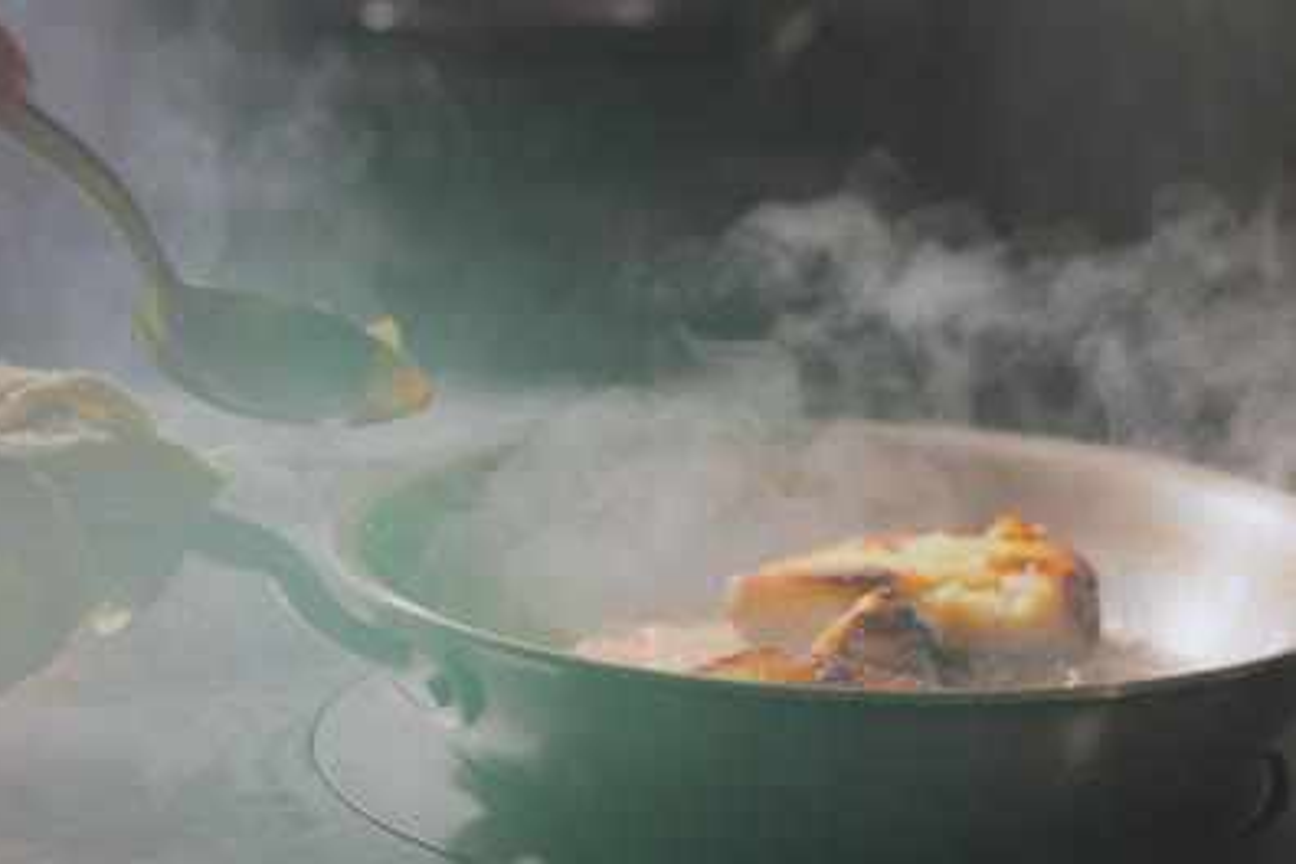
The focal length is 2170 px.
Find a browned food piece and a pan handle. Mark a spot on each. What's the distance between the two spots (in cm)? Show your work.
Browned food piece: at (937, 587), depth ≈ 64.5 cm
Pan handle: at (296, 584), depth ≈ 54.4 cm
Offset across the image ≈ 18.0 cm
Depth offset = 64.5 - 54.4 = 10.1 cm
Total distance = √(offset across the image² + depth offset²) = √(18.0² + 10.1²) = 20.6 cm
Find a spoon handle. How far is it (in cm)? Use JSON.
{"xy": [86, 181], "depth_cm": 55.0}
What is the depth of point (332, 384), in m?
0.610
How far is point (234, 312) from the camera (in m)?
0.597
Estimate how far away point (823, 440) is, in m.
0.752
